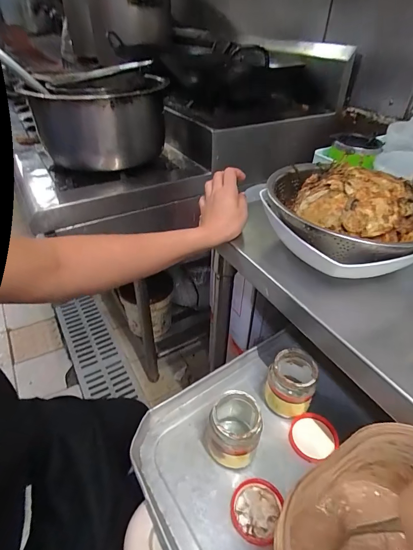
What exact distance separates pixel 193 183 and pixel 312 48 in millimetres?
568

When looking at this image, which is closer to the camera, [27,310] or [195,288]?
[195,288]

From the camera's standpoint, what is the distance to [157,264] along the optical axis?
468 millimetres

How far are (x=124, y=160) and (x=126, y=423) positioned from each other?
59.9cm

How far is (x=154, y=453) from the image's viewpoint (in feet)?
1.449

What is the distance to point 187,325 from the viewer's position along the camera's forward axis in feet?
4.415

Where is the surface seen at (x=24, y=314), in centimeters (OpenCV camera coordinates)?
(-81.6, 17.9, 147.4)

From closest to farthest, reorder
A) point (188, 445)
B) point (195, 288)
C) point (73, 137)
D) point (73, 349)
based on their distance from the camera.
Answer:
point (188, 445) < point (73, 137) < point (195, 288) < point (73, 349)

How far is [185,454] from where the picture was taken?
447mm

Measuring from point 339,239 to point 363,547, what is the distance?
0.295 metres

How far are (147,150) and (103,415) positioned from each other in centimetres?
62.3

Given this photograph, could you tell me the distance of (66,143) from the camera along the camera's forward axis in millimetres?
753

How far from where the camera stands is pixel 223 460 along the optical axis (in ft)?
1.362

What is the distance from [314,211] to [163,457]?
15.08 inches

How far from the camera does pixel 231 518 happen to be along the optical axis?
1.273 ft

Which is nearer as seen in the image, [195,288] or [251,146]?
[251,146]

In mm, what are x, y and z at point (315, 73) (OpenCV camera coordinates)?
(290, -535, 870)

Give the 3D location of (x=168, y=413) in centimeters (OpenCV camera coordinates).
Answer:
(-5.6, 20.4, 48.4)

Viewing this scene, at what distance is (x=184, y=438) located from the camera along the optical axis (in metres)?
0.463

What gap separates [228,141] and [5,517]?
33.43 inches

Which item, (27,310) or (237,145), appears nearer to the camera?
(237,145)

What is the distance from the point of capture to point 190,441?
0.461 metres

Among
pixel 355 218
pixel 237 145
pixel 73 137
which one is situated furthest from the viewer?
pixel 237 145
